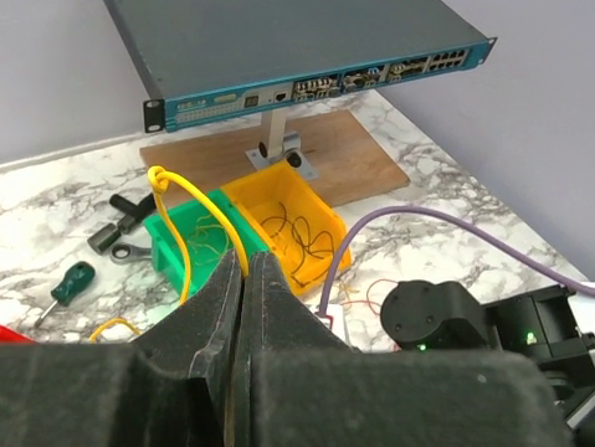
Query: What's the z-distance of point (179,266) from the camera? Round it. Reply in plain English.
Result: Roughly 60 cm from the viewpoint.
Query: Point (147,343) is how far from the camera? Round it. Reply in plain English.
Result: I'd say 8 cm.
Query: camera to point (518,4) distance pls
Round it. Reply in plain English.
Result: About 81 cm.
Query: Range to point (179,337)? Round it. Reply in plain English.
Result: Its depth is about 8 cm.
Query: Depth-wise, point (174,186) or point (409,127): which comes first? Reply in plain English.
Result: Point (174,186), it seems.
